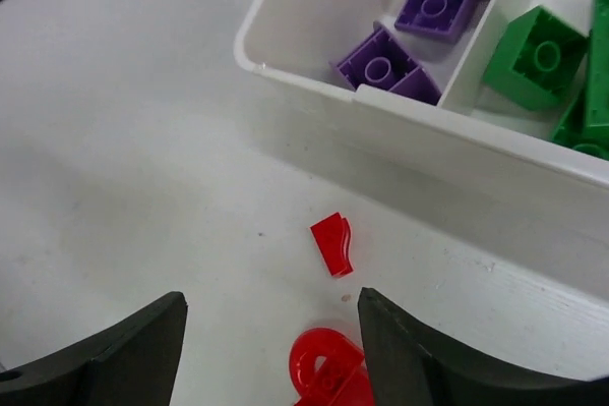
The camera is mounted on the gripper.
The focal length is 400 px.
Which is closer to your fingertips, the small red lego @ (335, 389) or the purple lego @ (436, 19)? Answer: small red lego
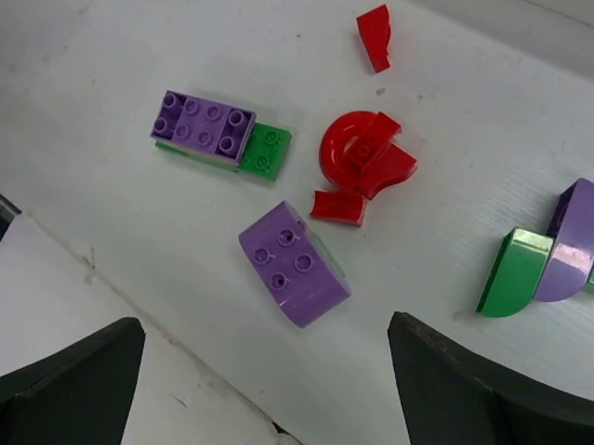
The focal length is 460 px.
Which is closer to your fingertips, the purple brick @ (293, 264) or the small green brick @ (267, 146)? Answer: purple brick
